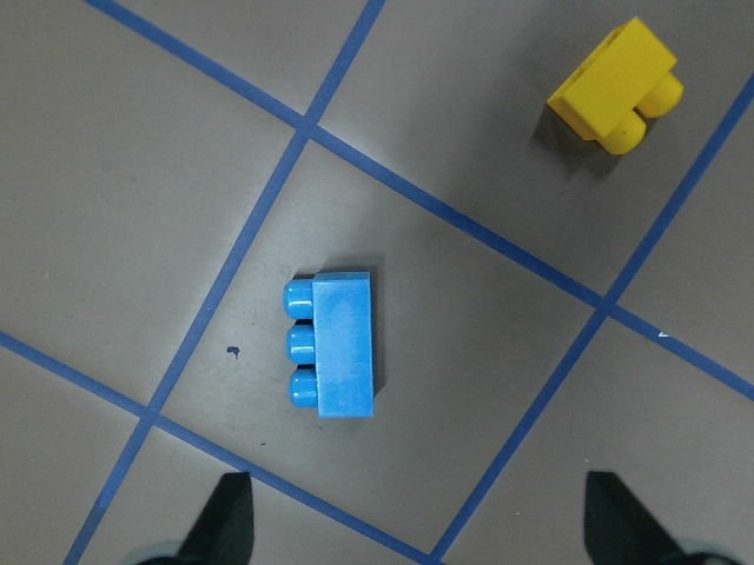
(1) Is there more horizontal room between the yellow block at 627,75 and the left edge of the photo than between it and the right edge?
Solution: yes
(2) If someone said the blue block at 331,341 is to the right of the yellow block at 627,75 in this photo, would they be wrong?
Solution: yes
